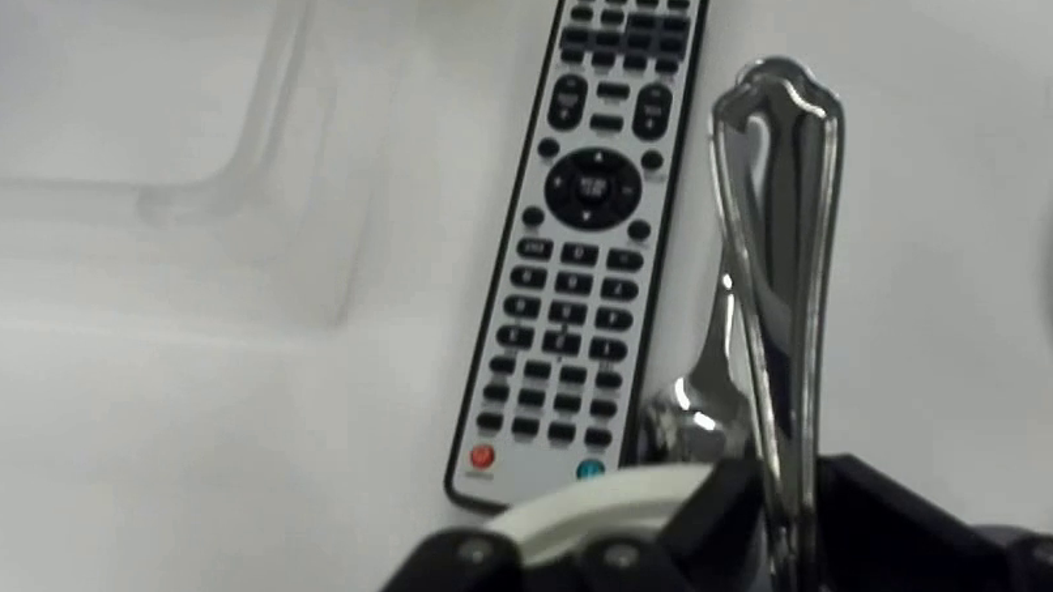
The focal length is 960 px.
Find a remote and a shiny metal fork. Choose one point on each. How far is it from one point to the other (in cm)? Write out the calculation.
Remote: pixel (584, 230), depth ≈ 28.9 cm
Shiny metal fork: pixel (783, 188), depth ≈ 15.3 cm
Gap across the image ≈ 3.9 cm
Depth gap = 28.9 - 15.3 = 13.6 cm
Total distance = √(gap across the image² + depth gap²) = √(3.9² + 13.6²) = 14.1 cm
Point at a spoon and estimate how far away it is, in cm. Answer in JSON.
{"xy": [695, 417], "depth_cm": 26.8}
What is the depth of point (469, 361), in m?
0.299
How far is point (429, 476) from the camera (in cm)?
28.7
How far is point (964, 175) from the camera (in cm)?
31.4
